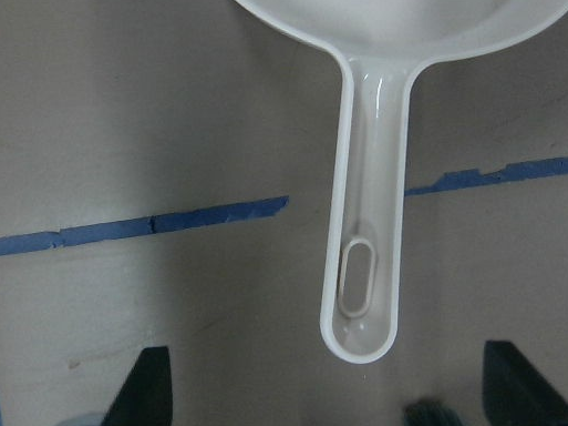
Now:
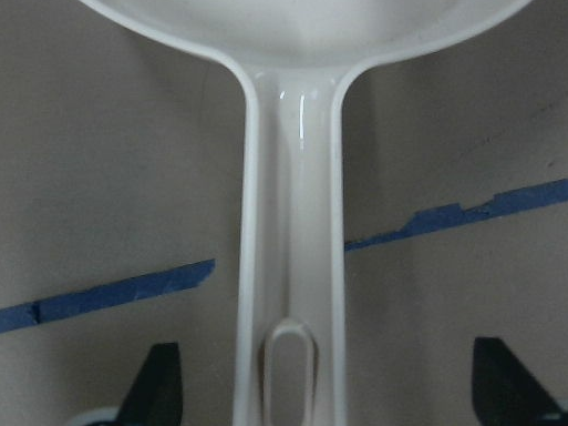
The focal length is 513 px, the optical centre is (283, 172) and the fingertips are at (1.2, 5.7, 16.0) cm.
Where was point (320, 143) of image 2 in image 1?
[392, 115]
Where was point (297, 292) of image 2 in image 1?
[366, 218]
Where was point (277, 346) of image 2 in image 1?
[351, 252]
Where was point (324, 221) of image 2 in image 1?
[392, 170]
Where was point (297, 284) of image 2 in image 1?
[366, 213]
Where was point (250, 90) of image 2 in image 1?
[349, 73]
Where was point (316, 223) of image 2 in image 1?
[385, 171]
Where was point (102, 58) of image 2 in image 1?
[216, 33]
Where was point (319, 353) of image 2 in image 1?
[379, 261]
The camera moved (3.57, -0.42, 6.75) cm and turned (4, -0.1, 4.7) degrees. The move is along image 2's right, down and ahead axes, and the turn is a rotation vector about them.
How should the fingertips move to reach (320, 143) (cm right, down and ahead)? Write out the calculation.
Same point in image 1: (392, 115)
Lens distortion: small
Corrected for the turn = (392, 115) rotated by (-4, 0.1, -4.7) degrees = (389, 142)
Disparity in x = 389 - 320 = 69 px
Pixels from centre = 389 - 283 = 106 px
Depth = (focal length · move right - pixels from centre · move ahead) / disparity = (513 · 3.57 - 106 · 6.75) / 69 = (1831.41 - 715.5) / 69 = 1115.91 / 69 = 16.2 cm
Right of the camera = (x - centre x) · depth / focal length = (320 - 283) · 16.2 / 513 = 1.2 cm
Down from the camera = (y - centre y) · depth / focal length = (143 - 172) · 16.2 / 513 = -0.9 cm
From the fingertips = (right, down, depth) - fingertips = (1.2, -0.9, 16.2) - (1.2, 5.7, 16.0) = (0.0, -6.6, 0.2) cm
If I closed now, would that point be between the fingertips? no
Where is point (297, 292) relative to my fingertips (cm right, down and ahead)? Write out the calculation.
Same point in image 1: (366, 218)
Lens distortion: small
Corrected for the turn = (366, 218) rotated by (-4, 0.1, -4.7) degrees = (373, 247)
Disparity in x = 373 - 297 = 76 px
Pixels from centre = 373 - 283 = 90 px
Depth = (focal length · move right - pixels from centre · move ahead) / disparity = (513 · 3.57 - 90 · 6.75) / 76 = (1831.41 - 607.5) / 76 = 1223.91 / 76 = 16.1 cm
Right of the camera = (x - centre x) · depth / focal length = (297 - 283) · 16.1 / 513 = 0.4 cm
Down from the camera = (y - centre y) · depth / focal length = (292 - 172) · 16.1 / 513 = 3.8 cm
From the fingertips = (right, down, depth) - fingertips = (0.4, 3.8, 16.1) - (1.2, 5.7, 16.0) = (-0.8, -1.9, 0.1) cm
If I closed now, would that point be between the fingertips? no
